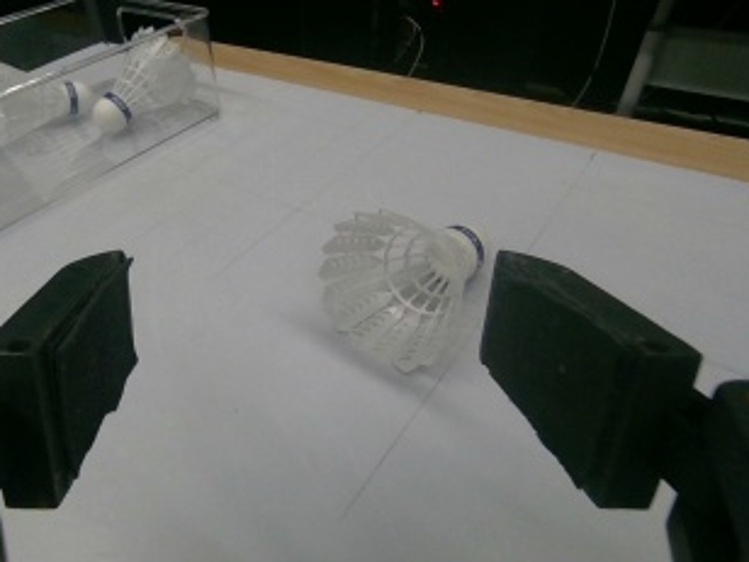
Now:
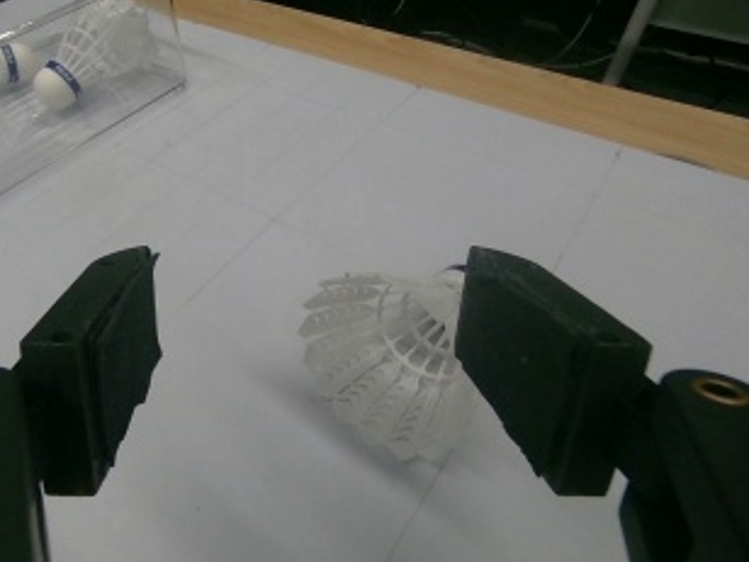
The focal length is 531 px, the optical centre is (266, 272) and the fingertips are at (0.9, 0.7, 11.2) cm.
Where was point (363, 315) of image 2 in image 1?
[372, 265]
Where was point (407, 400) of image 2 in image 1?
[410, 332]
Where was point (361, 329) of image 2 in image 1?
[370, 277]
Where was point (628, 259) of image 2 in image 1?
[601, 232]
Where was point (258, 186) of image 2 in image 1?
[283, 186]
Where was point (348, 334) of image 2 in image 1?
[360, 280]
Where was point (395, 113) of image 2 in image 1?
[399, 131]
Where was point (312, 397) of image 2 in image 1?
[329, 332]
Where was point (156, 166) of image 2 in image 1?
[195, 174]
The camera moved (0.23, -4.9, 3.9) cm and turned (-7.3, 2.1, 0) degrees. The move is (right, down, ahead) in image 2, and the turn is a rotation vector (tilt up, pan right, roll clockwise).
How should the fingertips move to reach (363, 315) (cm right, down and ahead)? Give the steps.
Same point in image 1: (372, 265)
Lens distortion: small
Corrected for the turn = (372, 265) rotated by (7.3, -2.1, 0) degrees = (353, 197)
Parallax in y = 197 - 315 = -118 px
Pixels from centre = 197 - 272 = -75 px
Depth = (focal length · move down - pixels from centre · move ahead) / parallax = (531 · (-4.9) - (-75) · 3.9) / (-118) = (-2601.9 - (-292.5)) / (-118) = -2309.4 / (-118) = 19.6 cm
Right of the camera = (x - centre x) · depth / focal length = (363 - 266) · 19.6 / 531 = 3.6 cm
Down from the camera = (y - centre y) · depth / focal length = (315 - 272) · 19.6 / 531 = 1.6 cm
From the fingertips = (right, down, depth) - fingertips = (3.6, 1.6, 19.6) - (0.9, 0.7, 11.2) = (2.7, 0.9, 8.4) cm
If I closed now, would that point be between the fingertips? no
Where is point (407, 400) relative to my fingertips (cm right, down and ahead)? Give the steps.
Same point in image 1: (410, 332)
Lens distortion: small
Corrected for the turn = (410, 332) rotated by (7.3, -2.1, 0) degrees = (388, 264)
Parallax in y = 264 - 400 = -136 px
Pixels from centre = 264 - 272 = -8 px
Depth = (focal length · move down - pixels from centre · move ahead) / parallax = (531 · (-4.9) - (-8) · 3.9) / (-136) = (-2601.9 - (-31.2)) / (-136) = -2570.7 / (-136) = 18.9 cm
Right of the camera = (x - centre x) · depth / focal length = (407 - 266) · 18.9 / 531 = 5.0 cm
Down from the camera = (y - centre y) · depth / focal length = (400 - 272) · 18.9 / 531 = 4.6 cm
From the fingertips = (right, down, depth) - fingertips = (5.0, 4.6, 18.9) - (0.9, 0.7, 11.2) = (4.1, 3.9, 7.7) cm
If I closed now, would that point be between the fingertips? no
